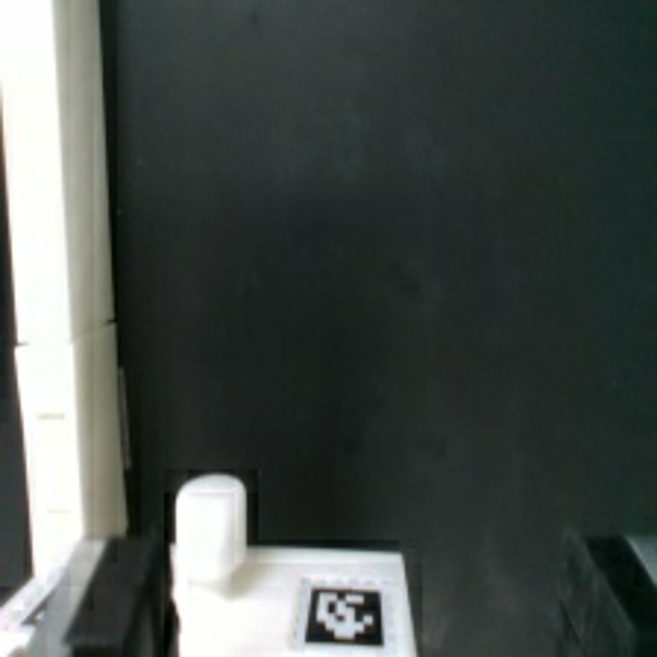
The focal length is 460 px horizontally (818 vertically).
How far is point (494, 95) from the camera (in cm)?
17.9
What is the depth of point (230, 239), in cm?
19.0
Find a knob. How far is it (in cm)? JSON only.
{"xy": [212, 529], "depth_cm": 13.6}
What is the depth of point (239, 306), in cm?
19.2
